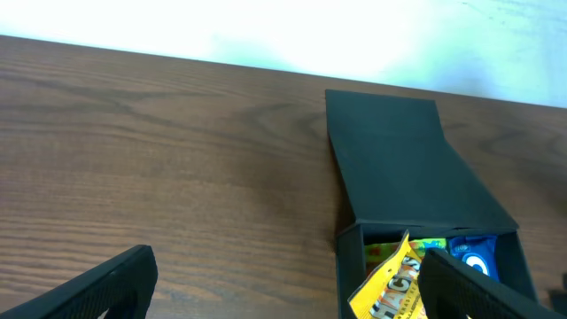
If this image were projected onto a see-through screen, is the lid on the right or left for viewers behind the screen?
Left.
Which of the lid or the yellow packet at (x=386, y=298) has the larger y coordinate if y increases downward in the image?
The yellow packet.
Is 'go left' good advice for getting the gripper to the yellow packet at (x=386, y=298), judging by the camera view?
No.
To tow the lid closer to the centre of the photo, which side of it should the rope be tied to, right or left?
Left.
